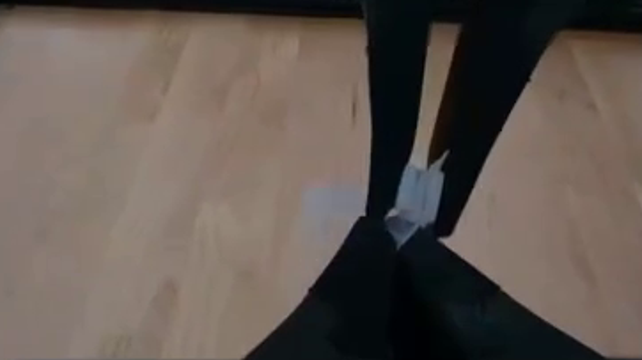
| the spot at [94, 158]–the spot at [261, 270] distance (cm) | 13.5 |
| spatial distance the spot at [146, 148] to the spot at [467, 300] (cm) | 32.0 |
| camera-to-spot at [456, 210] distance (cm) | 12.0 |
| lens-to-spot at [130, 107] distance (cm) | 38.9 |
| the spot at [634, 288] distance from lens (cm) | 29.9 |
